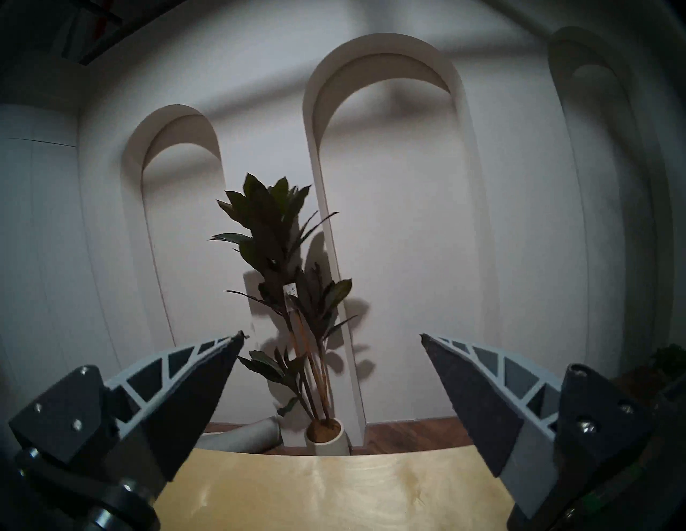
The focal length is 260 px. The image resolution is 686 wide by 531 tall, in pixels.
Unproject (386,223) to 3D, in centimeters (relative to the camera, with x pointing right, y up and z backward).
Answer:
(27.5, 22.7, -144.0)

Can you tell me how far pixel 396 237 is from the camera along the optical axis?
1.439m

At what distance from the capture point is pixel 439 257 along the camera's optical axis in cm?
140.9

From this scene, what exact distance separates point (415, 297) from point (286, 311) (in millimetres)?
731

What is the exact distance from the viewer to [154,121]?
147.5 cm

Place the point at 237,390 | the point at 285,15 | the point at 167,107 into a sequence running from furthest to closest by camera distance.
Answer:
the point at 237,390, the point at 167,107, the point at 285,15

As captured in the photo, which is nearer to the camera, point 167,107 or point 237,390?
point 167,107

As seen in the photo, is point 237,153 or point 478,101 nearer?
point 478,101

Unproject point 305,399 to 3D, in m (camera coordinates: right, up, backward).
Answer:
(-0.173, -0.753, -1.394)

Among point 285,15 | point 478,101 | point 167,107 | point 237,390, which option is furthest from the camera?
point 237,390

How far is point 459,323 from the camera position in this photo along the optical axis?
1432 millimetres

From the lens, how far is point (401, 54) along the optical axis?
4.240ft

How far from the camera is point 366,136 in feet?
4.585

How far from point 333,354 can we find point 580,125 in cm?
192.2

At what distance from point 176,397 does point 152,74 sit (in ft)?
6.994

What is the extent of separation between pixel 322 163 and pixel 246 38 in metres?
0.835

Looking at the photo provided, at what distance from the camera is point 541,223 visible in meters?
1.129

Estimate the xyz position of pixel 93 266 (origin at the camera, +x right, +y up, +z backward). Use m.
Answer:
(-1.743, -0.020, -1.603)

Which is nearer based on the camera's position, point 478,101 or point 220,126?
point 478,101

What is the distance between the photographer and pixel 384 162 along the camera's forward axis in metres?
1.399

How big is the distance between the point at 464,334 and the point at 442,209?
2.346 ft

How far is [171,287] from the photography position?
68.02 inches

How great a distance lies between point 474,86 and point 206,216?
1665 millimetres
